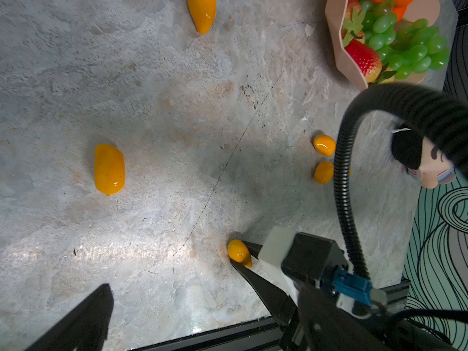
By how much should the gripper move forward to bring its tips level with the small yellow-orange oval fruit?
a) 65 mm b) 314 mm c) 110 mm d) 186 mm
c)
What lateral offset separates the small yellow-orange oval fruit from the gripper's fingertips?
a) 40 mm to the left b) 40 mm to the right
b)
